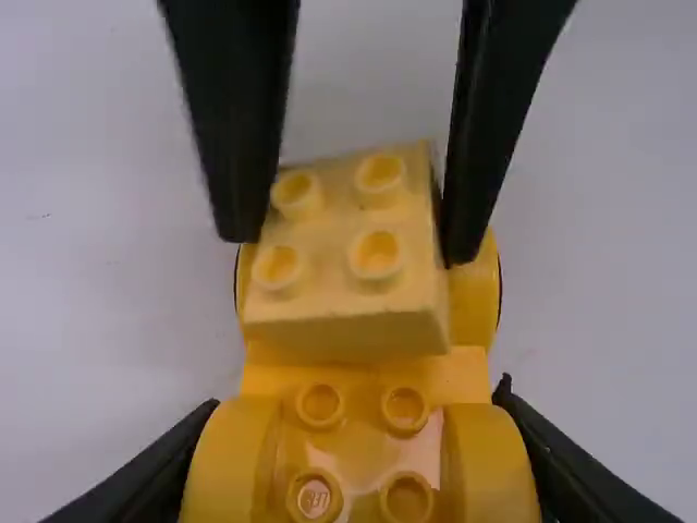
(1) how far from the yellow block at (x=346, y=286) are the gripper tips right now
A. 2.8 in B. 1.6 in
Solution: B.
